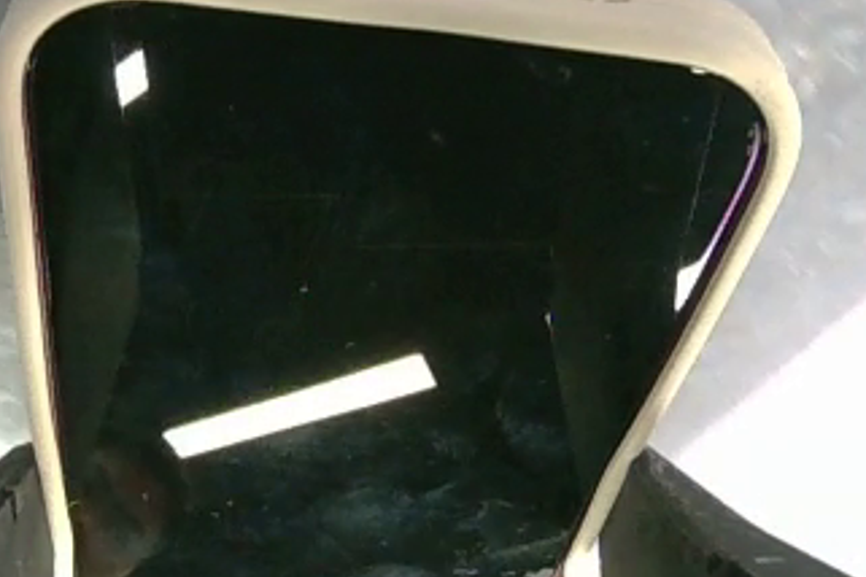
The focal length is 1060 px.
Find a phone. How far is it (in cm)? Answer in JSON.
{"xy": [384, 227], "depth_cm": 10.4}
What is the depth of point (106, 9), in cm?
8.7
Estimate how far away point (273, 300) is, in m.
0.112
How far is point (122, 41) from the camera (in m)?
0.089
